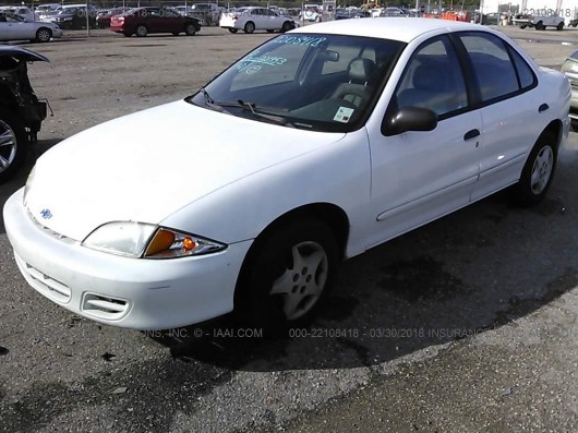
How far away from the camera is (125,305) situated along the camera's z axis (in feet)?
8.86

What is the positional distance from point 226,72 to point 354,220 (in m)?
1.77

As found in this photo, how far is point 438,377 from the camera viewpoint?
3.01 meters

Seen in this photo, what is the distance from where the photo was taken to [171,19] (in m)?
29.7

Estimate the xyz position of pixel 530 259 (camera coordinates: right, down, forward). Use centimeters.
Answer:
(176, 31, 435)

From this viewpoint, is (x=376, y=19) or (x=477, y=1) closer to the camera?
(x=376, y=19)

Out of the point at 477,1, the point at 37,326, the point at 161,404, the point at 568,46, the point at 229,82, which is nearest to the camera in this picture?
the point at 161,404

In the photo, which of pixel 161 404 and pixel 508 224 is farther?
pixel 508 224

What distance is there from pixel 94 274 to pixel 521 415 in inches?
81.4

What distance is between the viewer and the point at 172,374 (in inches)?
117

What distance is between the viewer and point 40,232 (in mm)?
2973

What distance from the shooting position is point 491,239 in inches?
183

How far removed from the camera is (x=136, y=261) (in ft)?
8.72

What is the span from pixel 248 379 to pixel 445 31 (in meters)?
2.74

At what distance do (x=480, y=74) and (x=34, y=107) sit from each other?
4293 mm

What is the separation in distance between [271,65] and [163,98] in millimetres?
6324

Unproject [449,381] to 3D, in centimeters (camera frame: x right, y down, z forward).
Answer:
(80, 82, 299)

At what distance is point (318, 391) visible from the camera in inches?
113

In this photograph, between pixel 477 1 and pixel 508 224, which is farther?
pixel 477 1

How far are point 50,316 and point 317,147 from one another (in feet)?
6.00

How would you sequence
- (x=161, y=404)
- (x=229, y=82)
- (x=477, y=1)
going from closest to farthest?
(x=161, y=404) → (x=229, y=82) → (x=477, y=1)

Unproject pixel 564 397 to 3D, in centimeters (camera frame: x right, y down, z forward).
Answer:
(133, 88, 290)

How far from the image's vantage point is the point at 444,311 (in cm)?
363
